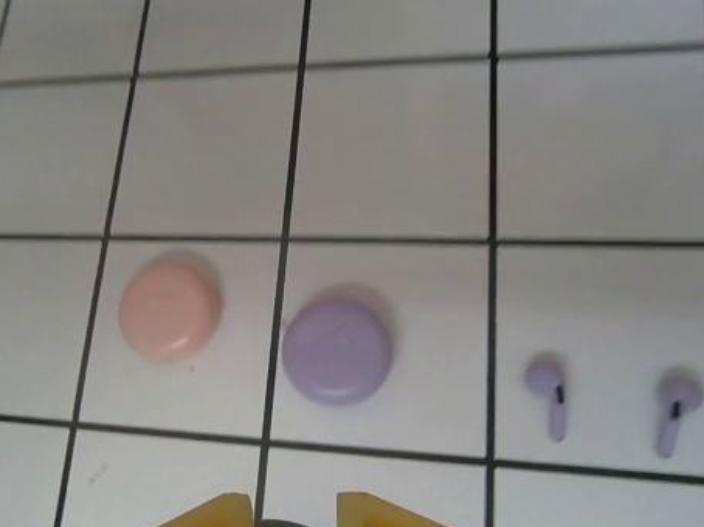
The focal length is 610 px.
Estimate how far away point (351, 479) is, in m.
0.27
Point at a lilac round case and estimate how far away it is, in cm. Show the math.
Pixel: (337, 352)
Opposite edges: (282, 351), (391, 351)
Size in the image = 391 - 282 = 109 px
Actual size ≈ 4.8 cm
Distance from the camera = focal length × actual size / size in the image = 610 × 4.8 / 109 = 26.9 cm
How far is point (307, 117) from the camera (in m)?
0.32
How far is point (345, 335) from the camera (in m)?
0.27
